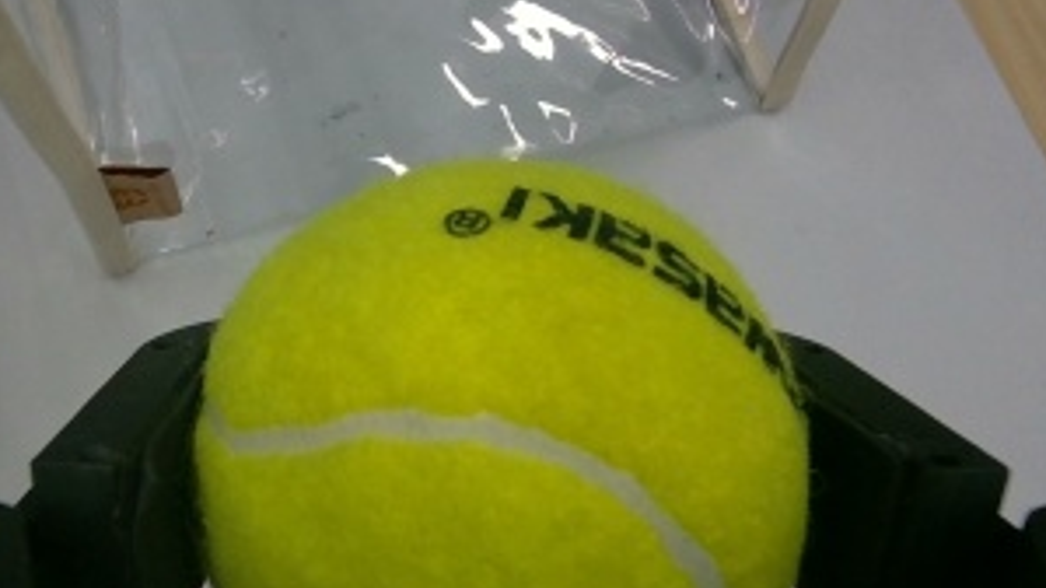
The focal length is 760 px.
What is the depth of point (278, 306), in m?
0.073
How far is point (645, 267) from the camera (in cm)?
6.9
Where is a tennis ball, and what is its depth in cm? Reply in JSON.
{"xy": [502, 439], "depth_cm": 6.0}
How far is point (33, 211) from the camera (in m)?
0.248
